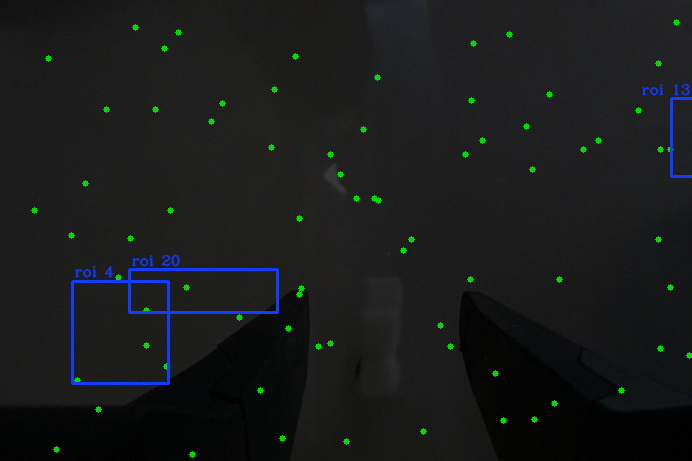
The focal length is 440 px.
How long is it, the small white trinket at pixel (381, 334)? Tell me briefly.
4.0 cm, roughly.

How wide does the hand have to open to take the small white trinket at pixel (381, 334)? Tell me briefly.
1.3 cm wide.

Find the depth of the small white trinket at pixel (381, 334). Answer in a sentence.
It's 14.5 cm away.

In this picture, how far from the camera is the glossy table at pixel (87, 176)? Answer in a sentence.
That's 19.8 cm.

